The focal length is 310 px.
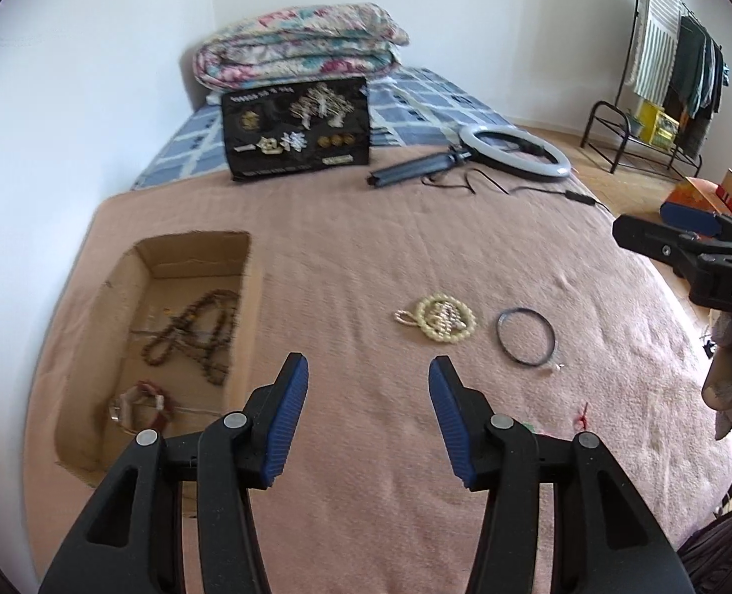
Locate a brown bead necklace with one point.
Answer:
[195,332]

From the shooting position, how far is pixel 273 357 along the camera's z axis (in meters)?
0.271

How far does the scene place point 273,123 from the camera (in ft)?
1.325

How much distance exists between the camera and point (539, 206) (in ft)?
1.412

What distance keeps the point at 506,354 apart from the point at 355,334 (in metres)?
0.146

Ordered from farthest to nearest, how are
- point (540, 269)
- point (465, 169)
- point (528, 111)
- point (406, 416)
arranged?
point (528, 111) → point (465, 169) → point (540, 269) → point (406, 416)

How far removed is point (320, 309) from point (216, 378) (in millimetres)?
122

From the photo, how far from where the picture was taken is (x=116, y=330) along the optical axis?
0.250 meters

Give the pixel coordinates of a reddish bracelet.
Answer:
(149, 403)

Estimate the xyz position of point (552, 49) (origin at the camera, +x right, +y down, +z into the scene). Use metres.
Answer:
(1.117, -1.454, 1.127)

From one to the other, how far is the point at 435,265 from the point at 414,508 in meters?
0.250

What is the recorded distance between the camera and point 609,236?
392 millimetres

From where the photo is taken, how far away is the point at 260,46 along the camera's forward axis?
28.19 inches

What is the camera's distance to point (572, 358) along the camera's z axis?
26.4cm

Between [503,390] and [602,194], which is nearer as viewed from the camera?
[503,390]

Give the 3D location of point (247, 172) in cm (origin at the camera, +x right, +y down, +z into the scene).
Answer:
(-18.7, -19.5, 43.5)

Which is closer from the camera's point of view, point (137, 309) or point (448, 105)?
point (137, 309)

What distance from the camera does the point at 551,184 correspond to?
1.571 feet

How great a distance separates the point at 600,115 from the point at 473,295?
209.3 cm
